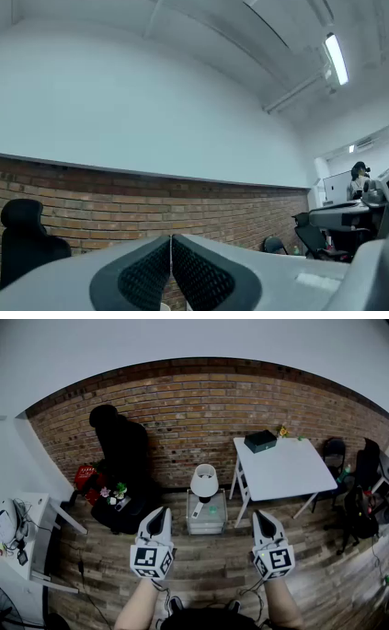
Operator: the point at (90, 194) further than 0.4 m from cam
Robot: yes
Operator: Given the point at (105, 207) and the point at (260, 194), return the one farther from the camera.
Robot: the point at (260, 194)
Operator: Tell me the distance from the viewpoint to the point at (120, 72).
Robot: 1.01 m
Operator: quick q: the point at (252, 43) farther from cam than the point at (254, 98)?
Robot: no
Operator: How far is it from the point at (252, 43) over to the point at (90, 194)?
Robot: 2.60 m
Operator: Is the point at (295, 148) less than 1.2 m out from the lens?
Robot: no
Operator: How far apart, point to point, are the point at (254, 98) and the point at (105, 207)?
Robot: 2.71 m
